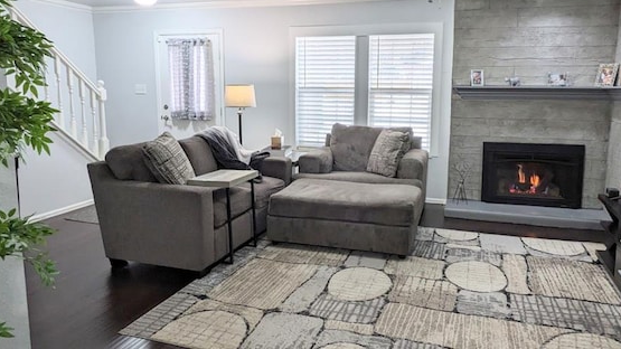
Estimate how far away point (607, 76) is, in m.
4.434
